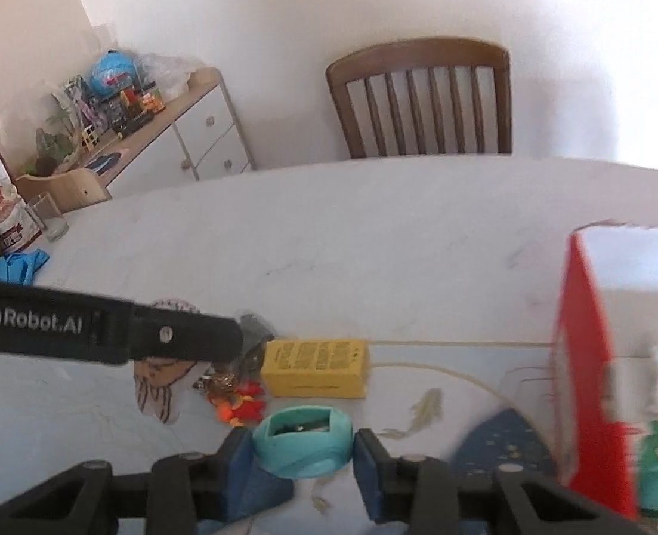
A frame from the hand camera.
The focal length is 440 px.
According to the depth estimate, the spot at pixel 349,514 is 23.9 centimeters from the camera.
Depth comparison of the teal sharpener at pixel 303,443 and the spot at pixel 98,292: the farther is the spot at pixel 98,292.
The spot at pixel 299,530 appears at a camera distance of 23.6 centimeters.
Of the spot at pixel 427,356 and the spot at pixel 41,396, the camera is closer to the spot at pixel 427,356.
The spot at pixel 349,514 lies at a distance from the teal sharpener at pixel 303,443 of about 15.4 centimeters.
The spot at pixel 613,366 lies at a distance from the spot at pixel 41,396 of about 49.3 centimeters.
